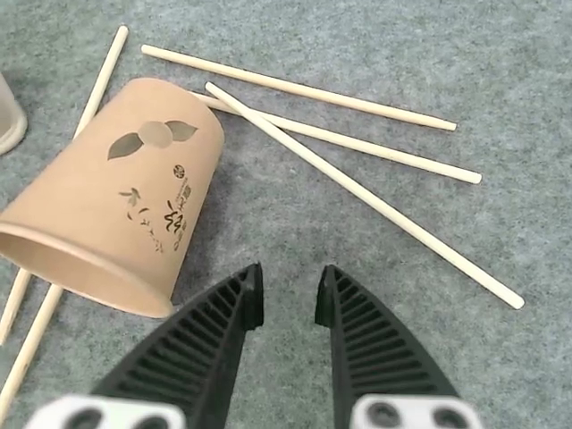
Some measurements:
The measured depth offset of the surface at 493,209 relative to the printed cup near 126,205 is fifty-five millimetres.
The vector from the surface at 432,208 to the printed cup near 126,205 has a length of one hundred forty-three millimetres.
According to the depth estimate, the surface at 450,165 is two hundred twelve millimetres from the camera.
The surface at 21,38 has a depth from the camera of two hundred sixty-three millimetres.
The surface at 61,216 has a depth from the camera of one hundred thirty-four millimetres.
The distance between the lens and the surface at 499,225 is one hundred ninety-six millimetres.
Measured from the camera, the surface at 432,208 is two hundred three millimetres away.
